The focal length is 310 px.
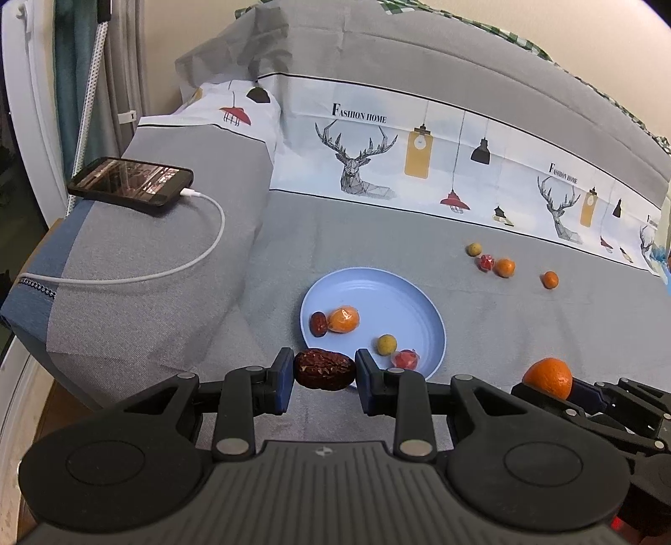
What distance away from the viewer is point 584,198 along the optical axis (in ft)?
2.273

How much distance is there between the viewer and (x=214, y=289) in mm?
300

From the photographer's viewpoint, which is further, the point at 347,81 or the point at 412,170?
the point at 412,170

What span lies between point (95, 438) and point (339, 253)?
1.568ft

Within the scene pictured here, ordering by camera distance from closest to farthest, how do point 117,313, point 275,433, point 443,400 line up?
1. point 443,400
2. point 117,313
3. point 275,433

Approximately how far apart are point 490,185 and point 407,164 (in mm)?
234

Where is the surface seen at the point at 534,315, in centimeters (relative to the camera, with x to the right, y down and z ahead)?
(38.1, 6.3, 48.0)

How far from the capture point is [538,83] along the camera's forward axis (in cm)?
54.3

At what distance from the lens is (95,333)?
0.192 metres

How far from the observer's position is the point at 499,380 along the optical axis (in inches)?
15.03

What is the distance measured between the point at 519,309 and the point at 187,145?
1.996 feet

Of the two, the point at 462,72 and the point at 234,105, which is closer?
the point at 234,105

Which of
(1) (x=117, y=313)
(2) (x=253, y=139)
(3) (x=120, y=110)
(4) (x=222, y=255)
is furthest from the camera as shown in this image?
(3) (x=120, y=110)

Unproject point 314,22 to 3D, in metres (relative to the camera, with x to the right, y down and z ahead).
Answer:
(-0.027, -0.564, 0.508)

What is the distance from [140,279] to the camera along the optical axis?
0.706 ft

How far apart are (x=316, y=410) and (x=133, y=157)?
16.08 inches

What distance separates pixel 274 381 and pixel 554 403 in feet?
0.516

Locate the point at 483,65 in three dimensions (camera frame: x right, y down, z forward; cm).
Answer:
(37.2, -51.3, 54.3)

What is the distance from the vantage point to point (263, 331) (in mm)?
387

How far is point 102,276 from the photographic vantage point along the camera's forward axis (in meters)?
0.218

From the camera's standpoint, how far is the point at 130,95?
0.671m

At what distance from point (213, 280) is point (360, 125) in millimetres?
527

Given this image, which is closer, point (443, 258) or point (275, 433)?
point (275, 433)
